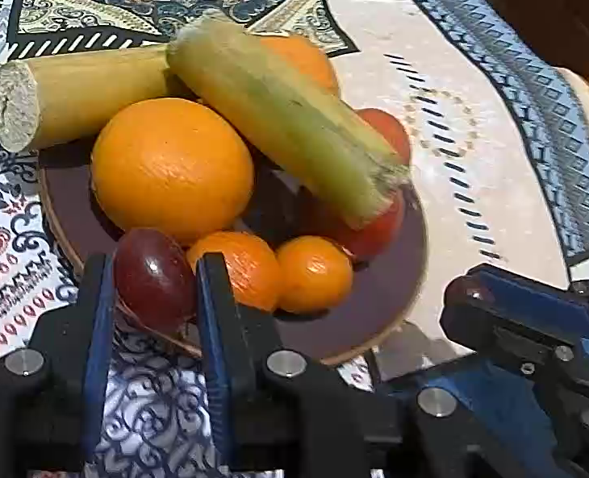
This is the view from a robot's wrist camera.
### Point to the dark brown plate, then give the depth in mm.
column 388, row 293, 227 mm

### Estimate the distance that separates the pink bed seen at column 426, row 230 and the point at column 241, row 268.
no pink bed visible

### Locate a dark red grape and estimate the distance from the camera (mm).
column 156, row 278, 112 mm

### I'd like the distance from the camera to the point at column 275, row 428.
76 mm

